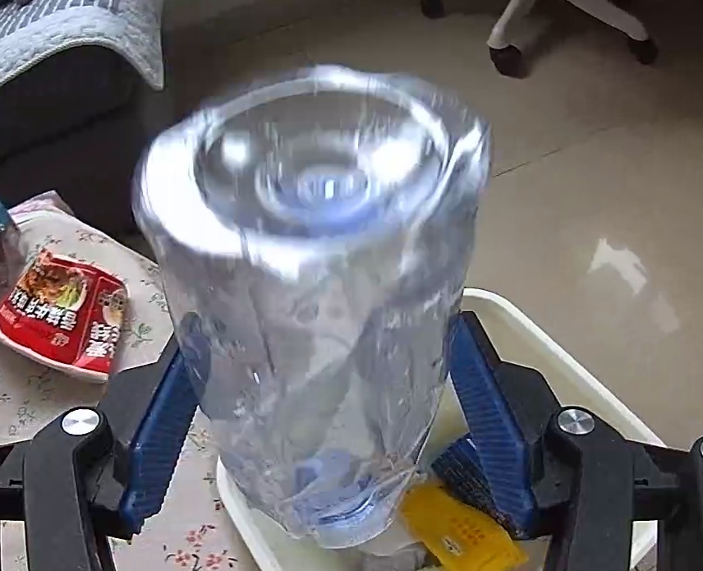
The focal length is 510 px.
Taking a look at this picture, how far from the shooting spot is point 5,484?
0.217 ft

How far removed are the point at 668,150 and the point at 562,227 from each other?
0.284 metres

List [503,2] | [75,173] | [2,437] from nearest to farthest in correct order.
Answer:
[2,437], [75,173], [503,2]

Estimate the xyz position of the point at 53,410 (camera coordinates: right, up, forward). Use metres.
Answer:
(-0.224, -0.105, 0.333)

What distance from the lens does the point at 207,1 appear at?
1068 millimetres

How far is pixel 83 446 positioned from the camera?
7.3 centimetres

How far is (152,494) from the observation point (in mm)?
79

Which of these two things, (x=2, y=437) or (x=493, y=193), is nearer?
(x=2, y=437)

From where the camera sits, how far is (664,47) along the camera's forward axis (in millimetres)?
898

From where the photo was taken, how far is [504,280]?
0.655 meters

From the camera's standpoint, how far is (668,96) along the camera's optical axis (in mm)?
802

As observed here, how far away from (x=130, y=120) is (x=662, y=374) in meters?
0.772

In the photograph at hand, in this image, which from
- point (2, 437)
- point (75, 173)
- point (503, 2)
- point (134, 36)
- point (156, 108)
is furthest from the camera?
point (503, 2)

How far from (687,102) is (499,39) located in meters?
0.406

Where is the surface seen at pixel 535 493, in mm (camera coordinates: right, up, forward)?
(29, -33, 71)

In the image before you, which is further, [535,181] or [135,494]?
[535,181]

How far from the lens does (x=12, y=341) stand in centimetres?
32.2

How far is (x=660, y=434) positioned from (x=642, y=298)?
18.9cm

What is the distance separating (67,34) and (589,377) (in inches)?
25.54

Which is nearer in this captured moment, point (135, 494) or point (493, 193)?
point (135, 494)

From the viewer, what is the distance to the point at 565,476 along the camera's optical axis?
7.4cm

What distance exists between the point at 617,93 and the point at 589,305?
1.604ft

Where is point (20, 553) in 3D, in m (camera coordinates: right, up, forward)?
(-0.226, -0.203, 0.267)
